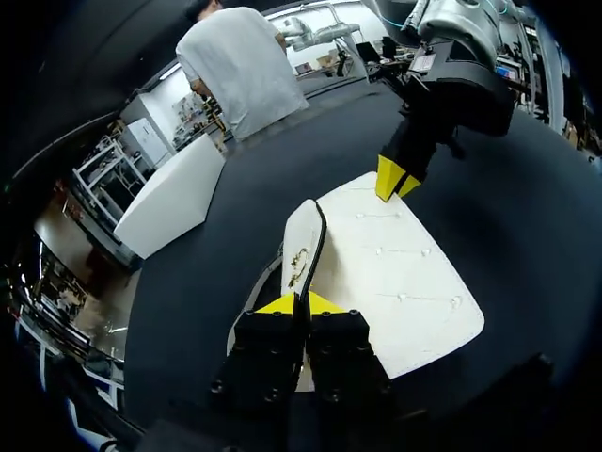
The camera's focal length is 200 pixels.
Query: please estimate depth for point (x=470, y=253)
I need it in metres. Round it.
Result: 0.16 metres
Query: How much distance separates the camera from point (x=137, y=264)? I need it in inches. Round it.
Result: 92 inches
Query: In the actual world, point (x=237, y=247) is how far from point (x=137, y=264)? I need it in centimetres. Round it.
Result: 323 centimetres
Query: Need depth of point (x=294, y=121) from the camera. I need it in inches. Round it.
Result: 29 inches
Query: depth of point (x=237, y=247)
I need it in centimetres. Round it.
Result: 34 centimetres
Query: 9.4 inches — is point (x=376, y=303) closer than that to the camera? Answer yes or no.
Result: yes
